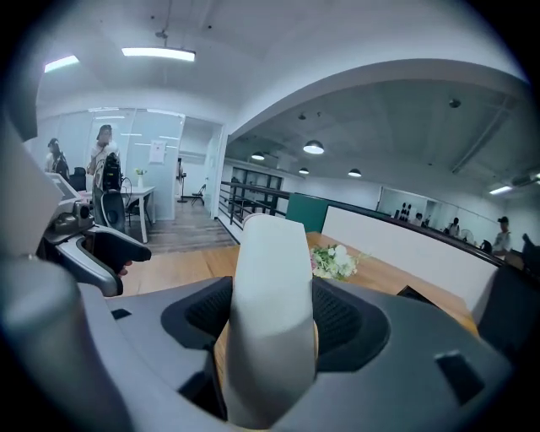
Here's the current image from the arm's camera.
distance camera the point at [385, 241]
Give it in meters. ~0.538 m.
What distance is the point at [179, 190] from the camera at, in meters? ~4.116 m.
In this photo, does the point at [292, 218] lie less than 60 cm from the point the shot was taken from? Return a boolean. False
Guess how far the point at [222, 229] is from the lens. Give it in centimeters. ~253.2 cm.
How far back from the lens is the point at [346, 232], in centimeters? ~71.3 cm.
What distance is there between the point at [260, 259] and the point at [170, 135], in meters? ~3.315 m.
